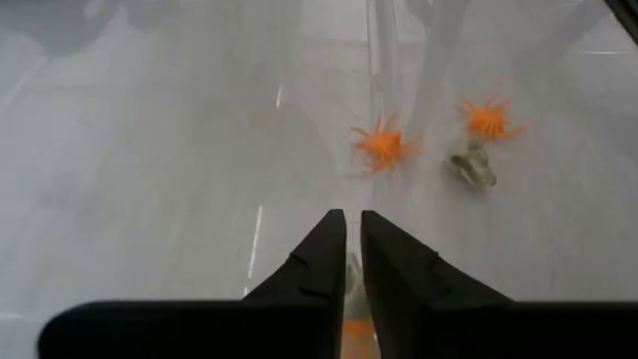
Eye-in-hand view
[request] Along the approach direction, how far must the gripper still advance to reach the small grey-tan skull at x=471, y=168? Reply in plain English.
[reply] Around 4.4 cm forward.
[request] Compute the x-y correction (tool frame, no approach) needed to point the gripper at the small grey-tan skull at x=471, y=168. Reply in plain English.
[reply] Needs 5.3 cm to the right and 0.2 cm up to point at the small grey-tan skull at x=471, y=168.
